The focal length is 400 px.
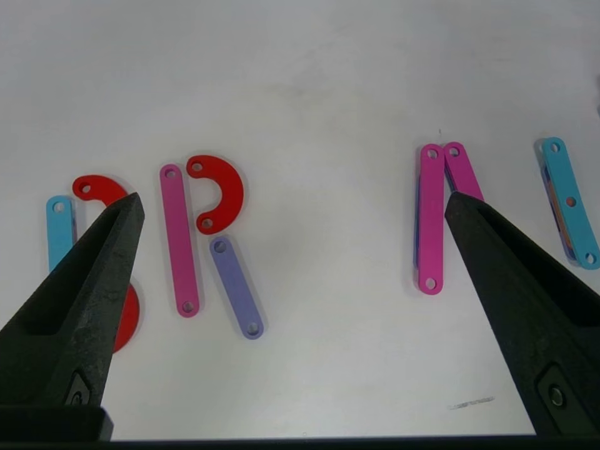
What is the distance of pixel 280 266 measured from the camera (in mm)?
337

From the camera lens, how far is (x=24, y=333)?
7.2 centimetres

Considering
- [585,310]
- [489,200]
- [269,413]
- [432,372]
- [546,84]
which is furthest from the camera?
[546,84]

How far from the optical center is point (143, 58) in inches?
14.31

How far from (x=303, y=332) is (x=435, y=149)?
19.6cm

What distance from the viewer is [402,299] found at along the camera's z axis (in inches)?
13.49

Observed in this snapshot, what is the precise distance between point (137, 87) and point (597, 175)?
428mm

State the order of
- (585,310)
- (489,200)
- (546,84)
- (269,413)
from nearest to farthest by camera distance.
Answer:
1. (585,310)
2. (269,413)
3. (489,200)
4. (546,84)

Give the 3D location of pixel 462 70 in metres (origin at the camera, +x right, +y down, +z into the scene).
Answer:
(0.154, -0.147, 0.395)

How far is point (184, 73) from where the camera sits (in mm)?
365

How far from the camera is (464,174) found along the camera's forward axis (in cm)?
36.2

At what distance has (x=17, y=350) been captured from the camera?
6.8 centimetres

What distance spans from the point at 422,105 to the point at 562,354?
0.337m

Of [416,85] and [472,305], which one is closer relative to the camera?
[472,305]

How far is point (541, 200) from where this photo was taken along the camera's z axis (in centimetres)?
37.5

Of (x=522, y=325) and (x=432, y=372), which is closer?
(x=522, y=325)

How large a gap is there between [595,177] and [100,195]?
1.442 ft

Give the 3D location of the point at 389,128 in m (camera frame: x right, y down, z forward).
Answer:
(0.081, -0.088, 0.374)

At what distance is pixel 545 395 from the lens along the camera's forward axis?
0.087 meters

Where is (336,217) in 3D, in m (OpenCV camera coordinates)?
(0.031, -0.007, 0.351)

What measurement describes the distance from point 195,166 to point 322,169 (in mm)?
111

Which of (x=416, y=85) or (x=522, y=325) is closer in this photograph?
(x=522, y=325)

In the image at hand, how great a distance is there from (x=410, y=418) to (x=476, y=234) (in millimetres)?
261
